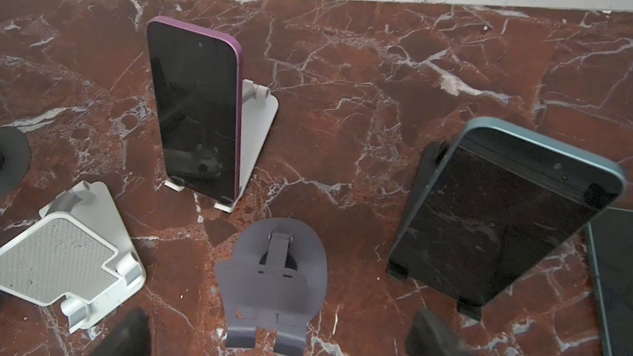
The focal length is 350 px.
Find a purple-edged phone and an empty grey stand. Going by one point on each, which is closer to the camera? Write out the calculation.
Purple-edged phone: pixel (194, 115), depth ≈ 26.1 cm
Empty grey stand: pixel (273, 281), depth ≈ 21.4 cm
Compare the depths: 21.4 < 26.1
Answer: empty grey stand
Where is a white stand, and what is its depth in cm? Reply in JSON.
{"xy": [256, 131], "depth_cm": 34.4}
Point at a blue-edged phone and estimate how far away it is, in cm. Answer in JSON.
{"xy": [505, 211], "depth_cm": 19.3}
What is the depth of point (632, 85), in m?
0.33
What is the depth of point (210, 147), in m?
0.27
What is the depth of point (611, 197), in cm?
16.1
